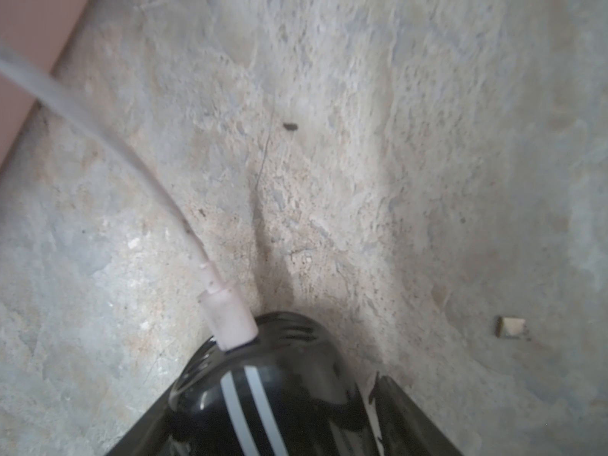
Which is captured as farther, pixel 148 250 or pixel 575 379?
pixel 575 379

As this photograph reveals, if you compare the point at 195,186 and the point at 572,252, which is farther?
the point at 572,252

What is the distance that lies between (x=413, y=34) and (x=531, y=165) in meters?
0.06

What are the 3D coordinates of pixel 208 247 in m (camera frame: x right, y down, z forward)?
(-0.034, 0.007, 0.088)

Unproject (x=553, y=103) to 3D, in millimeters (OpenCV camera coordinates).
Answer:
(86, -40, 100)

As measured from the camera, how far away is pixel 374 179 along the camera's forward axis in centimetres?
9.4

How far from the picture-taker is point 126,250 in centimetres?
8.4

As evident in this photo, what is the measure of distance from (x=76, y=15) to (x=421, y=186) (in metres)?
0.12

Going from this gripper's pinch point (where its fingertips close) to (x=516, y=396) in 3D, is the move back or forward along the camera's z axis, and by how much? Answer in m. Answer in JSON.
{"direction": "forward", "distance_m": 0.018}

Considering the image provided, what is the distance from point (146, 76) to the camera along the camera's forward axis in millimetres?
81

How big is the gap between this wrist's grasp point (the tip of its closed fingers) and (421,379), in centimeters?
5.6

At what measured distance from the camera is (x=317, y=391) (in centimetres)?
6.8

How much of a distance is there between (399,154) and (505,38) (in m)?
0.05

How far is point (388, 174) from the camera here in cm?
9.4

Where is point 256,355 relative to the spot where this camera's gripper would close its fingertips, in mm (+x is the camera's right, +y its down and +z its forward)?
(-5, -24, -26)

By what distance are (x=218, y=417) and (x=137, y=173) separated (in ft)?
0.24

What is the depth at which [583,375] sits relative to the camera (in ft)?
0.37

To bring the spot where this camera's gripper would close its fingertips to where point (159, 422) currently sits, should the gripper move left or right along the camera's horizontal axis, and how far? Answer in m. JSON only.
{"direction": "left", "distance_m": 0.033}

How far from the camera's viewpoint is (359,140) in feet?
0.30

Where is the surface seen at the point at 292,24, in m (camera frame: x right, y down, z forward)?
(-0.004, -0.061, 0.086)

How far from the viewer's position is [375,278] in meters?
0.10

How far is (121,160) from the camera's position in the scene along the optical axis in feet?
0.27

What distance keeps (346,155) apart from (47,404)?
0.14 metres

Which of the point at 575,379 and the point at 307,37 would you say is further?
the point at 575,379

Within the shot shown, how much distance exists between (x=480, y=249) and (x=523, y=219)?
1.9 centimetres
